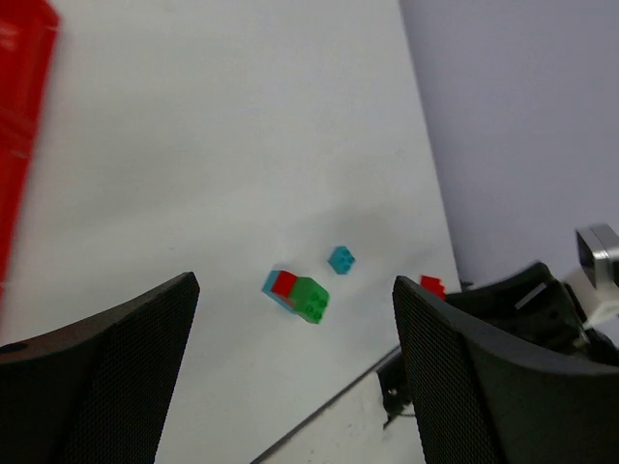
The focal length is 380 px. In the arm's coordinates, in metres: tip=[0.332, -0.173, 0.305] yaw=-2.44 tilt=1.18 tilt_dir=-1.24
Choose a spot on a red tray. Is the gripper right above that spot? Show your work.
Red tray: pixel (29, 21)
Going straight down, the gripper lands at: (108, 286)
Error right in the picture ≈ -0.089 m
Error up in the picture ≈ 0.217 m
Picture right, in the arm's axes = (cos(yaw), sin(yaw)) = (cos(-2.44), sin(-2.44)) = (-0.764, -0.645)
Picture up, in the arm's axes = (-sin(yaw), cos(yaw)) = (0.645, -0.764)
Move = error right × picture right + error up × picture up = -0.089 × (-0.764, -0.645) + 0.217 × (0.645, -0.764) = (0.208, -0.108) m
Target = tip + move = (0.332, -0.173) + (0.208, -0.108) = (0.540, -0.281) m
Length of the move = √(0.208² + (-0.108)²) = 0.234 m
Lined up (within 0.02 m)? 0.234 ≥ 0.02, so no
